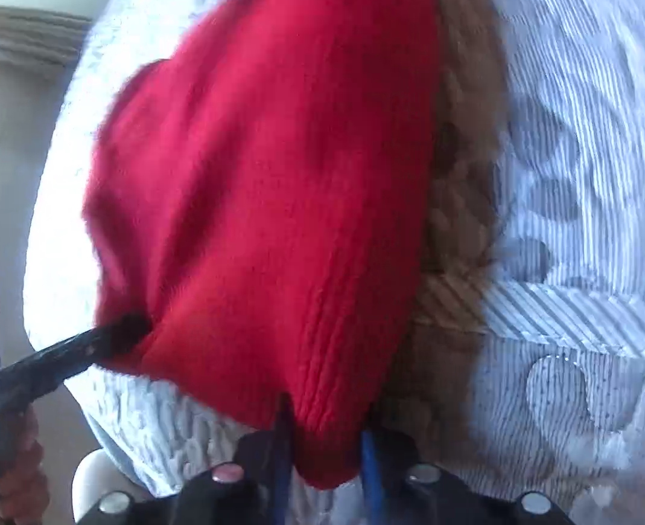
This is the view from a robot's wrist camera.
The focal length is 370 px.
I want to know how far the point at [479, 141] is from the camera. In cm, please. A rough figure will do.
Its depth is about 12 centimetres.
Checking: how far is the point at [126, 295] from my camera right now? In cm, please. A rough figure will do.
21 centimetres from the camera.
Tell me the distance from the camera to the point at [421, 36]. In cm, please. A rough figure will do.
Estimated at 12 centimetres.
I'd like the distance from the camera to the point at [561, 148]. In cm, please. A rough figure will do.
10 centimetres, roughly.
